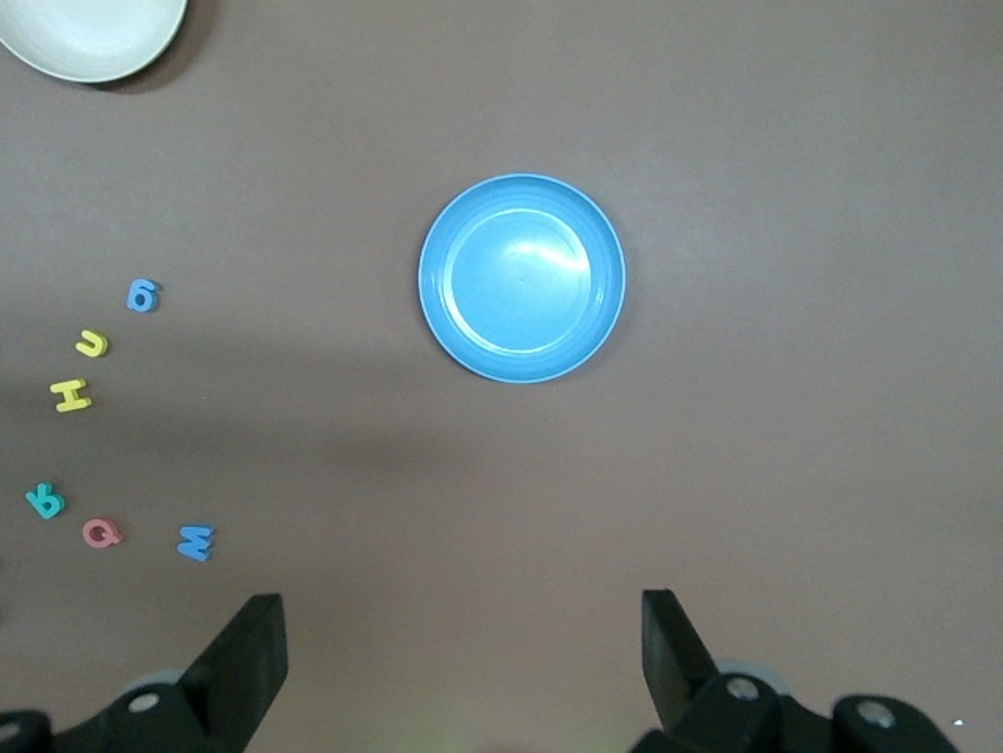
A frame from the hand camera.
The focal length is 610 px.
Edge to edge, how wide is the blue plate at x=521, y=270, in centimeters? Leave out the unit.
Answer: 19.6
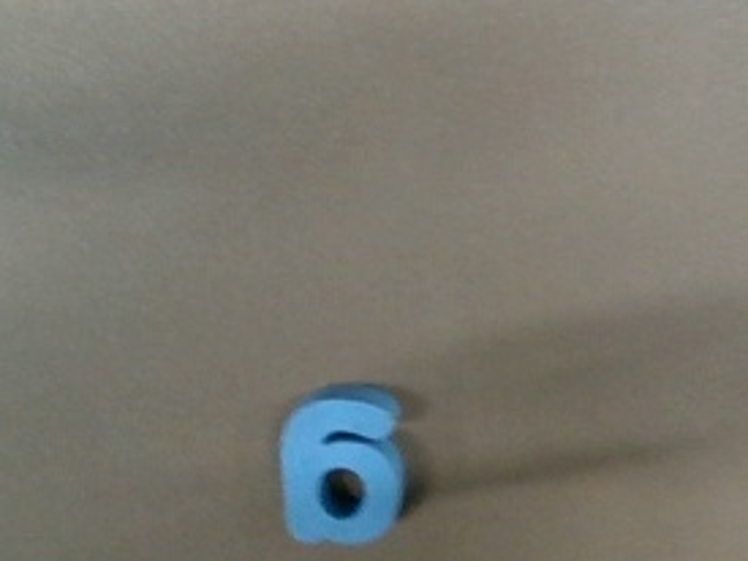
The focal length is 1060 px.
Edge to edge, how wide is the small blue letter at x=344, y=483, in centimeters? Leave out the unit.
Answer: 2.5
